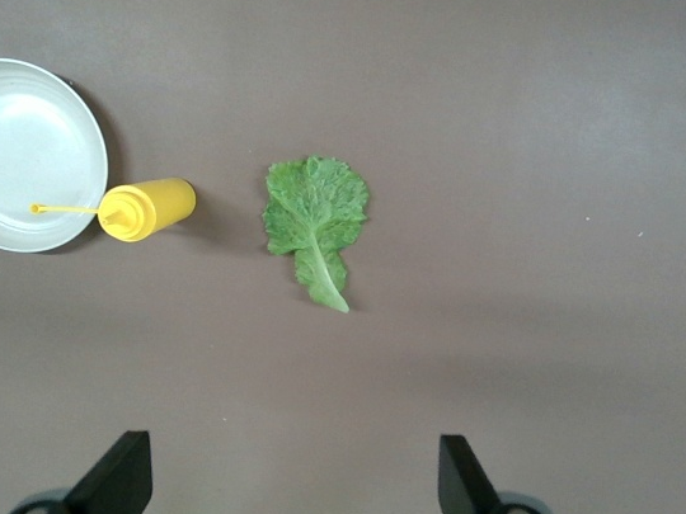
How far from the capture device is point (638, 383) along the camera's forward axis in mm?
601

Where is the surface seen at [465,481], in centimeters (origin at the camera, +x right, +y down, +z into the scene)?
(3.0, 5.5, 12.0)

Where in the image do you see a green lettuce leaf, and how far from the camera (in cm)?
(314, 215), 53.1 cm

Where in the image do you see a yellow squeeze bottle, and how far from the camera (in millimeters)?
(151,207), 412 millimeters

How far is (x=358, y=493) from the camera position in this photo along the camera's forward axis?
0.62 m

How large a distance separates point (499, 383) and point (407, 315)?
0.14 m

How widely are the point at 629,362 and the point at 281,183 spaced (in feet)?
1.53

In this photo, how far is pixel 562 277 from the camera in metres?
0.57

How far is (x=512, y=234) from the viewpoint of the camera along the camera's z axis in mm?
560

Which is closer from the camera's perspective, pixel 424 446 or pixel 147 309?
pixel 147 309

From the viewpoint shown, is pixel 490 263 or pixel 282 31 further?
pixel 490 263

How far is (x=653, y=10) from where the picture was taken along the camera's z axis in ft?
1.69

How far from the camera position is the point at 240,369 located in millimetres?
587

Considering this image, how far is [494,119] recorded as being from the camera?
1.754 feet

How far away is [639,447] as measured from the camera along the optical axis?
0.62 m

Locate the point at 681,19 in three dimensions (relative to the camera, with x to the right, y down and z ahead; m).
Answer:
(0.351, -0.246, 0.519)

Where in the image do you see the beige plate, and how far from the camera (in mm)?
(13, 151), 524 mm

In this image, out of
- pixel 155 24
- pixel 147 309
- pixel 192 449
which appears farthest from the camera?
pixel 192 449

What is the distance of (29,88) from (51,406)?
0.37 metres

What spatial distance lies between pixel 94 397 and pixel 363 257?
37.3 centimetres
